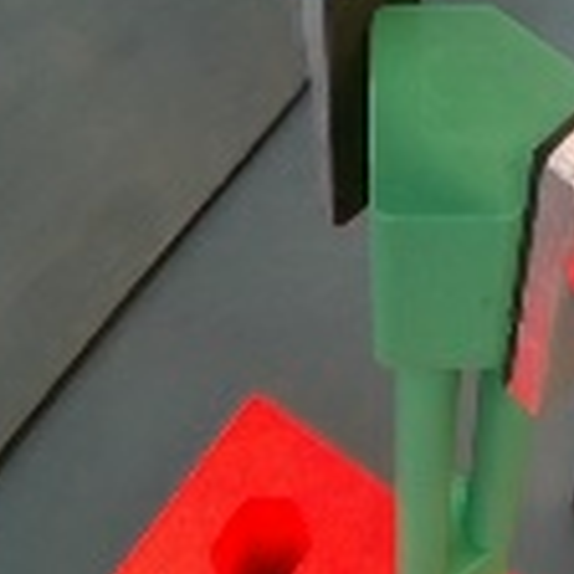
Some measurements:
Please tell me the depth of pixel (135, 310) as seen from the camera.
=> 0.457 meters.
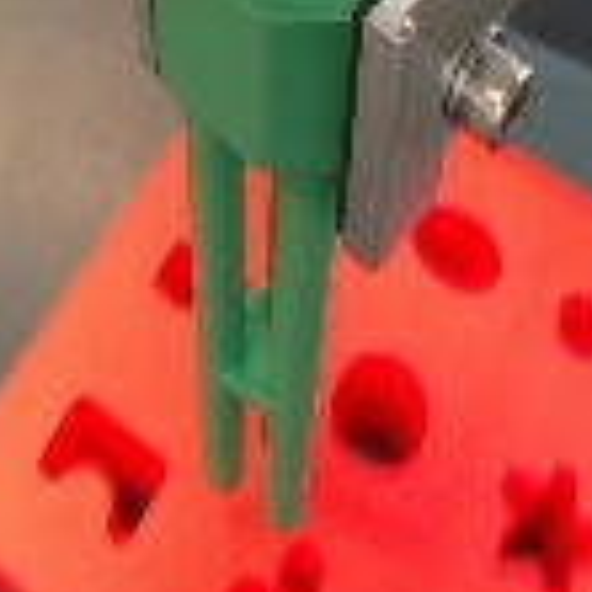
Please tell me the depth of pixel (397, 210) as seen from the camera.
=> 0.132 meters.
